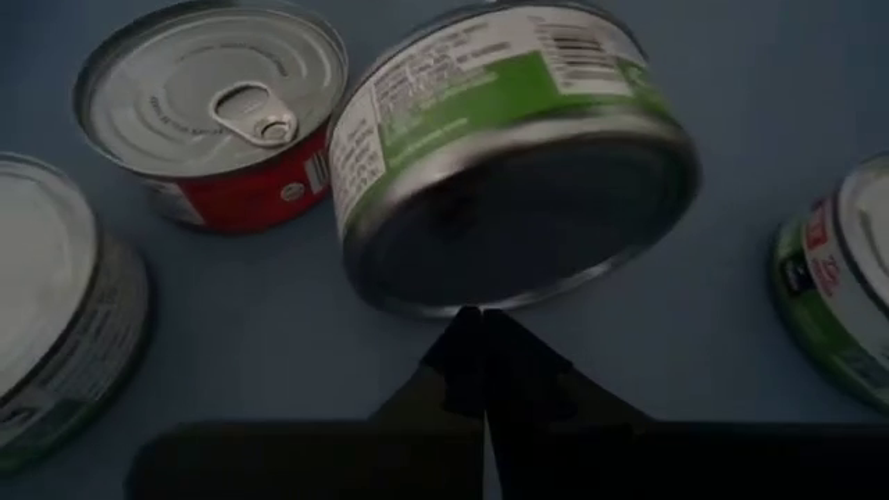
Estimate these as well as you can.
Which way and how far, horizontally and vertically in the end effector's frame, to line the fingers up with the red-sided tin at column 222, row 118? Left 8.0 centimetres, up 4.7 centimetres.
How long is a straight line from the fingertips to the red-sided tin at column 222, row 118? About 10.5 centimetres.
